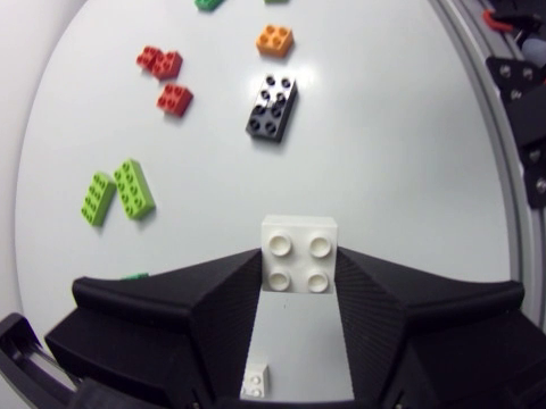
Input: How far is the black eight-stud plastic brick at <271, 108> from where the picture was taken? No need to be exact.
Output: 232 mm
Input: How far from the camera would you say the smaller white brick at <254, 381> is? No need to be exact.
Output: 186 mm
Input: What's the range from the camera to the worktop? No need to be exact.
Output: 224 mm
